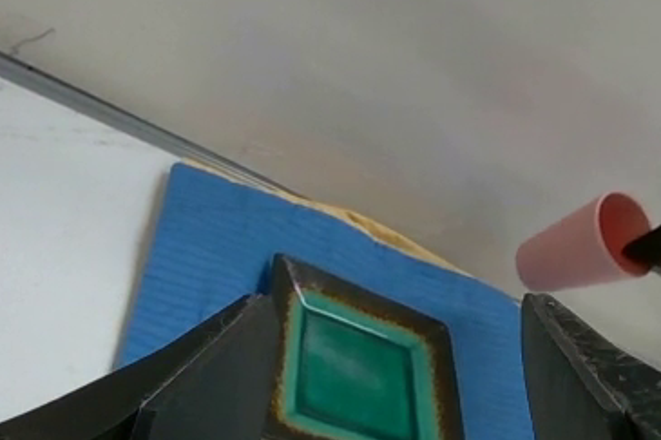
Horizontal centring requires the cup to move toward the left.
In this photo, the way the cup must go, left or right, to reach the plate at pixel column 361, row 373 is left.
The vertical direction in the picture that takes the cup to the plate at pixel column 361, row 373 is down.
